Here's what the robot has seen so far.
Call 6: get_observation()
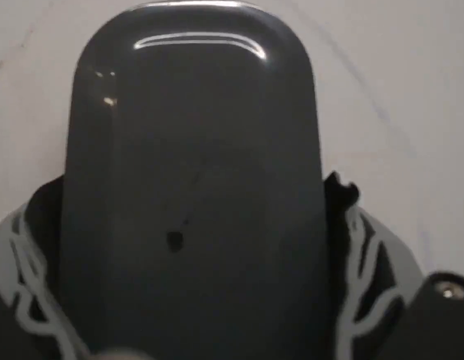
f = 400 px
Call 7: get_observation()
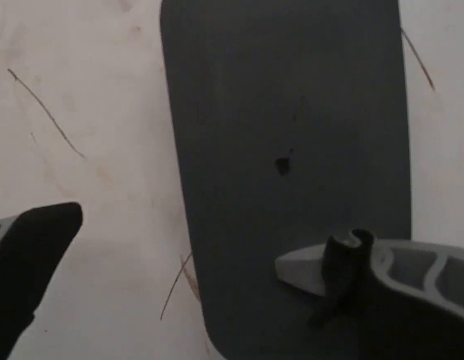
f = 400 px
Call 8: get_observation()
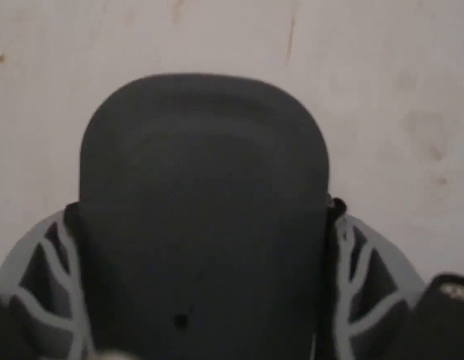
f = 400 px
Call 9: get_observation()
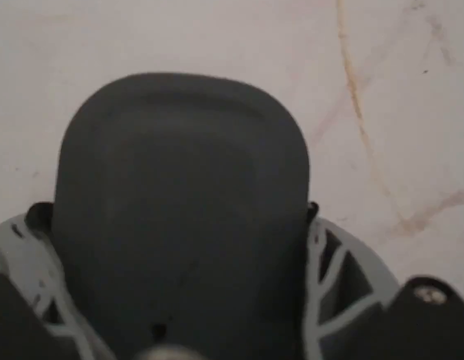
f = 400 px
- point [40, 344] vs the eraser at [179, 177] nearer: point [40, 344]
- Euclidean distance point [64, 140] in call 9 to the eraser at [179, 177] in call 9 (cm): 3.1
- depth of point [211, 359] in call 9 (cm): 11.2
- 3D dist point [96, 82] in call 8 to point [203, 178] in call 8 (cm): 4.8
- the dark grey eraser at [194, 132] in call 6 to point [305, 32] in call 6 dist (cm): 4.9
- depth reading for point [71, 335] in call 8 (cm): 7.0
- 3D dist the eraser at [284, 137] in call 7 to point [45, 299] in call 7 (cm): 10.9
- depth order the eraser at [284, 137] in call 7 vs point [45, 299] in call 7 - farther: point [45, 299] in call 7
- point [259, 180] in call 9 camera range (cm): 10.1
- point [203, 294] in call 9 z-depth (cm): 10.6
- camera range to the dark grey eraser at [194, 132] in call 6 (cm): 8.7
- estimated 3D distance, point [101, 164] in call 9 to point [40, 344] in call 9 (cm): 4.4
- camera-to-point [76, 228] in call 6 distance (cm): 9.2
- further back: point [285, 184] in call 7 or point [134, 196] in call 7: point [134, 196] in call 7
